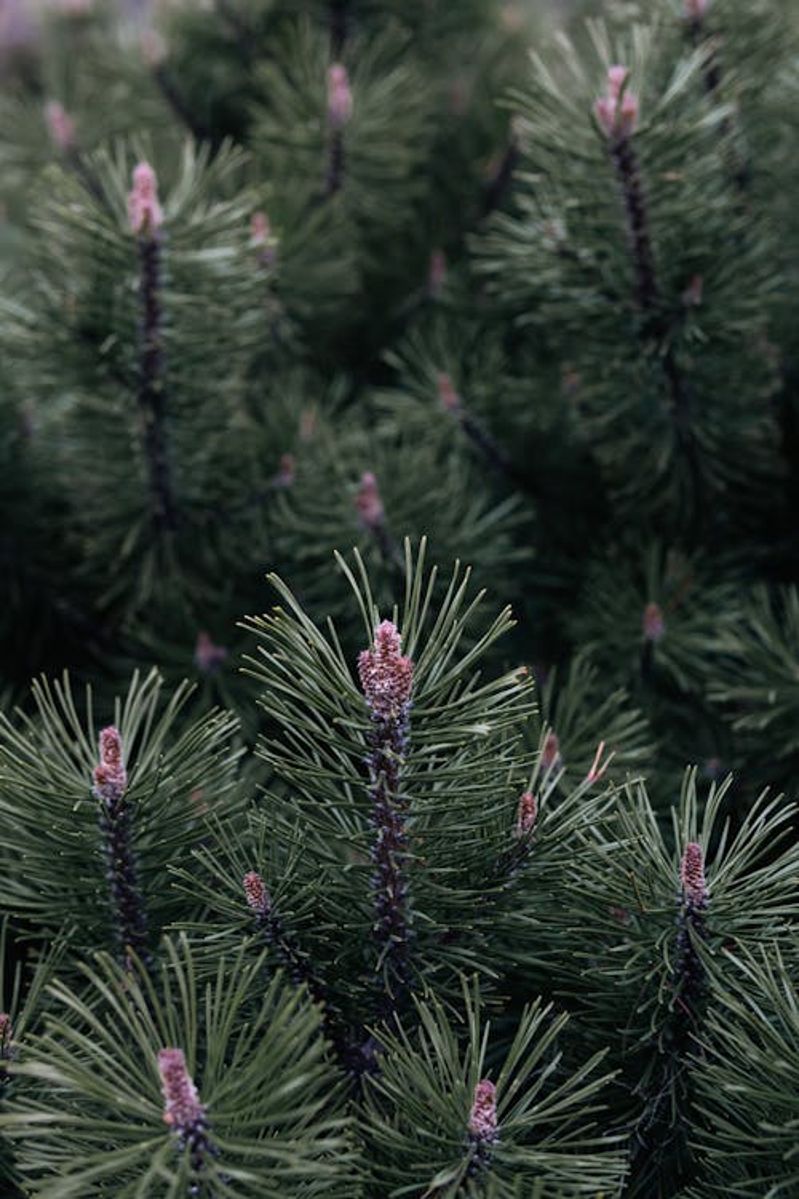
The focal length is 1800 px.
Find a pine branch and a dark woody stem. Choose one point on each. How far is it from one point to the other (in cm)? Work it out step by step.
Pine branch: at (154, 384), depth ≈ 70.1 cm
Dark woody stem: at (652, 302), depth ≈ 70.2 cm
Gap in the image plane ≈ 19.7 cm
Depth gap = 70.2 − 70.1 = 0.1 cm
Distance = √(gap in the image plane² + depth gap²) = √(19.7² + 0.1²) = 19.7 cm
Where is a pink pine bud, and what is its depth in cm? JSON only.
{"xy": [385, 673], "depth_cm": 50.7}
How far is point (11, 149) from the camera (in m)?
0.912
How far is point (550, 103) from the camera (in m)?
0.699
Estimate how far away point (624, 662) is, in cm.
72.7
